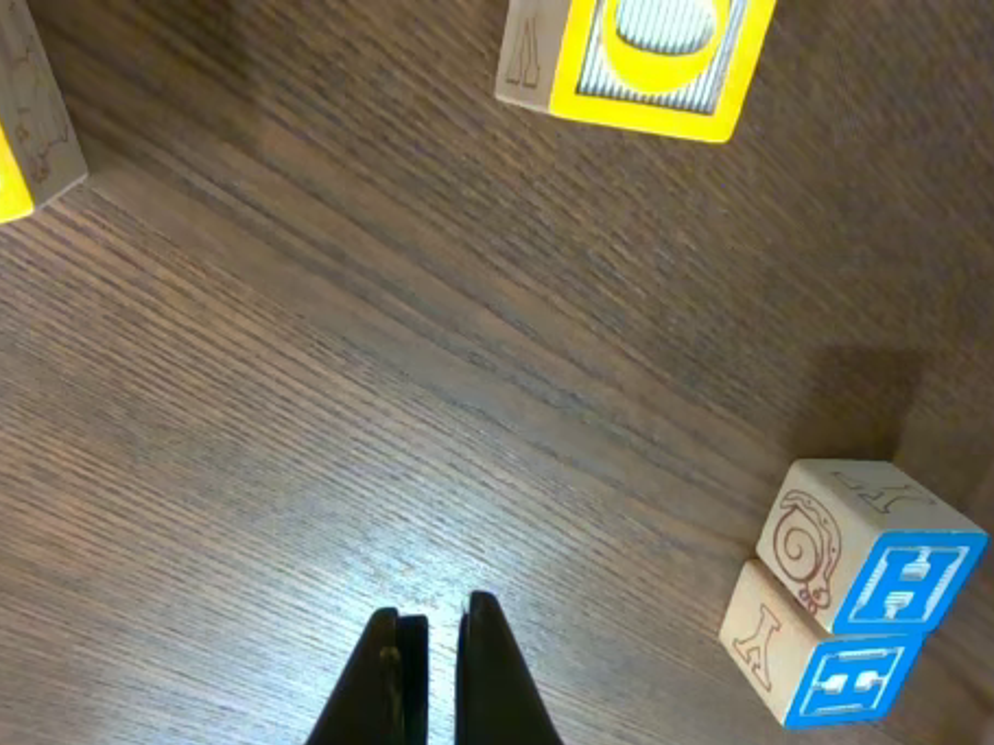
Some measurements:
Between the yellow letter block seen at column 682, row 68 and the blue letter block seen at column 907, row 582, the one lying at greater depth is the blue letter block.
